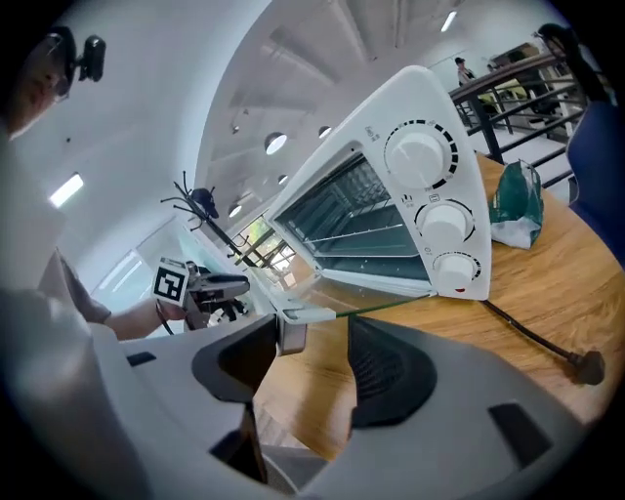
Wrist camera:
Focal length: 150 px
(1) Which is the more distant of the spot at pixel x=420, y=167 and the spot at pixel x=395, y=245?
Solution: the spot at pixel x=395, y=245
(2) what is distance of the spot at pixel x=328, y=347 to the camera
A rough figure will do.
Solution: 0.27 m
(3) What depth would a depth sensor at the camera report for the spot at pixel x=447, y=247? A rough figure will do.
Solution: 0.11 m
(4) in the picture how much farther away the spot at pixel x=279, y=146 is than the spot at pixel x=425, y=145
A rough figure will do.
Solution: 2.59 m
